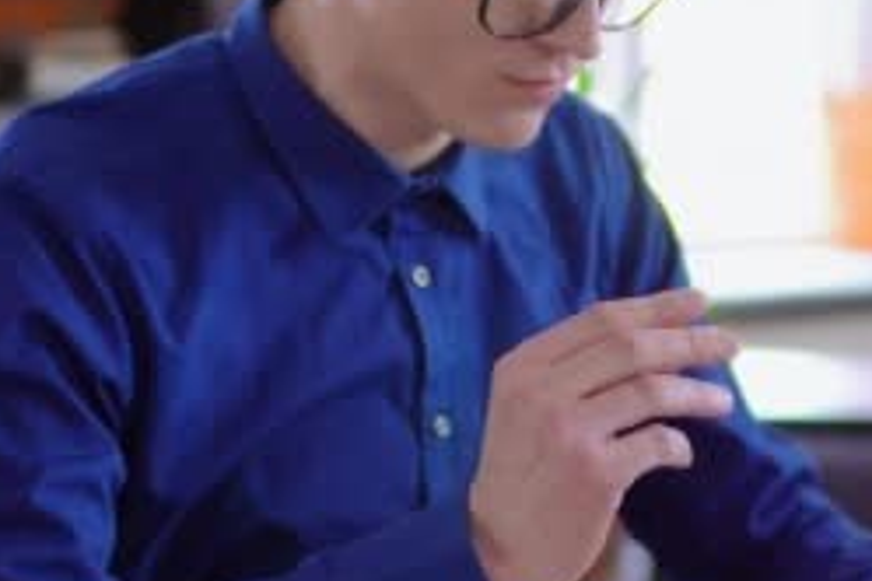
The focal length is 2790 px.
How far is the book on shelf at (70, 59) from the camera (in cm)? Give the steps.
Edge pixels: (24, 85), (123, 47)
True span ≈ 19.2 cm
Span in pixels = sqrt((123 - 24)^2 + (85 - 47)^2) = 106 px
Depth = focal length * true span / span in pixels = 2790 * 19.2 / 106 = 505.4 cm
